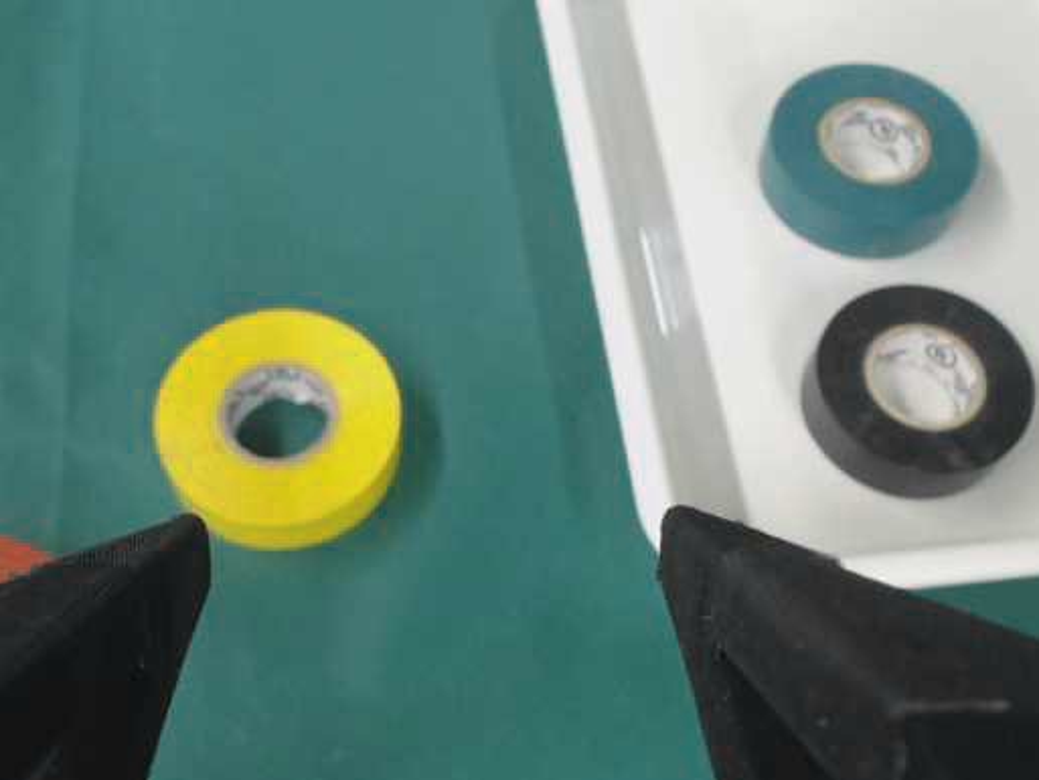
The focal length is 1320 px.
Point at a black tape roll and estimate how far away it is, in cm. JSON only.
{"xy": [918, 383], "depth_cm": 40.4}
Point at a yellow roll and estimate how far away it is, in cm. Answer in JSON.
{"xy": [300, 355], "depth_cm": 40.1}
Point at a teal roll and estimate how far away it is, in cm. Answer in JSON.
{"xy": [867, 171], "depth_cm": 43.7}
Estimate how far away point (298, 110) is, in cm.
46.1
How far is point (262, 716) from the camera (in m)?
0.37
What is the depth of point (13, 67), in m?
0.47
